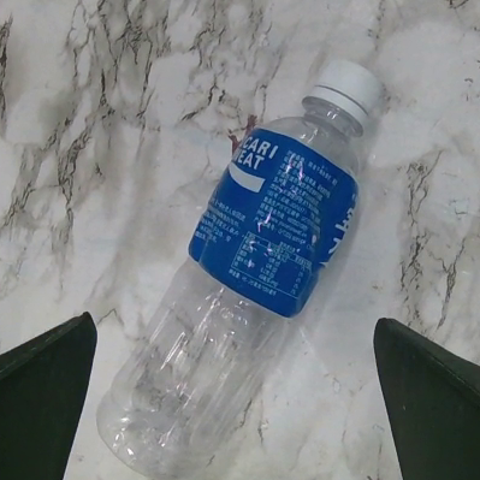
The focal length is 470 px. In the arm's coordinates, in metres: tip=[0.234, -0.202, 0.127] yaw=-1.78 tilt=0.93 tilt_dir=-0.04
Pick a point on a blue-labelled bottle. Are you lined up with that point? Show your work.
Blue-labelled bottle: at (277, 219)
Where the gripper would land, going straight down: (268, 318)
Error right in the image: about 0.005 m
Error up in the image: about 0.042 m
Image right, in the arm's axes = (cos(yaw), sin(yaw)) = (cos(-1.78), sin(-1.78)) = (-0.208, -0.978)
Image up, in the arm's axes = (-sin(yaw), cos(yaw)) = (0.978, -0.208)
Move = error right * image right + error up * image up = 0.005 * (-0.208, -0.978) + 0.042 * (0.978, -0.208) = (0.040, -0.014) m
Goal = tip + move = (0.234, -0.202) + (0.040, -0.014) = (0.274, -0.216) m
Distance to move = sqrt(0.040^2 + (-0.014)^2) = 0.042 m
Lined up (within 0.02 m)? 0.042 >= 0.02, so no
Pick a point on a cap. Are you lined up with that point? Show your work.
Cap: at (345, 84)
Where the gripper would land, going straight down: (268, 318)
Error right in the image: about 0.034 m
Error up in the image: about 0.103 m
Image right, in the arm's axes = (cos(yaw), sin(yaw)) = (cos(-1.78), sin(-1.78)) = (-0.208, -0.978)
Image up, in the arm's axes = (-sin(yaw), cos(yaw)) = (0.978, -0.208)
Move = error right * image right + error up * image up = 0.034 * (-0.208, -0.978) + 0.103 * (0.978, -0.208) = (0.094, -0.055) m
Goal = tip + move = (0.234, -0.202) + (0.094, -0.055) = (0.328, -0.257) m
Distance to move = sqrt(0.094^2 + (-0.055)^2) = 0.109 m
Lined up (within 0.02 m)? 0.109 >= 0.02, so no
